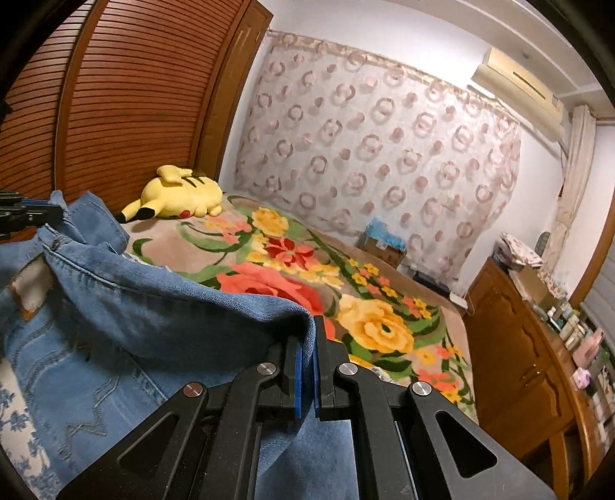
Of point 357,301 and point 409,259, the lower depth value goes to point 357,301.
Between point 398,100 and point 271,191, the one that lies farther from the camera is point 271,191.
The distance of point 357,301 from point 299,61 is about 175 cm.
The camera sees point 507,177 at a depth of 121 cm.
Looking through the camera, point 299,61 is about 137 cm away.
